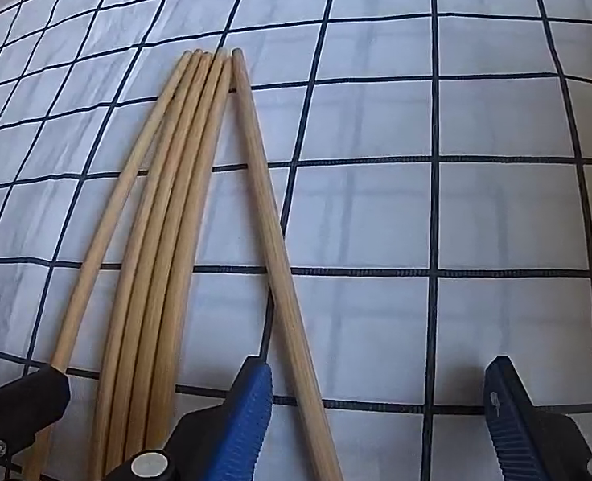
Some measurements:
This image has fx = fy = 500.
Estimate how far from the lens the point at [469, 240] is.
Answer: approximately 13.6 centimeters
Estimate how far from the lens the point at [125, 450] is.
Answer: approximately 13.1 centimeters
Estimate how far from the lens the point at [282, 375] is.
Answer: approximately 13.4 centimeters
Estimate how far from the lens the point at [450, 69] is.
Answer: approximately 16.9 centimeters
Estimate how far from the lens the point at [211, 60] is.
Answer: approximately 20.1 centimeters
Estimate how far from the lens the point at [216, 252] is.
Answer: approximately 15.8 centimeters
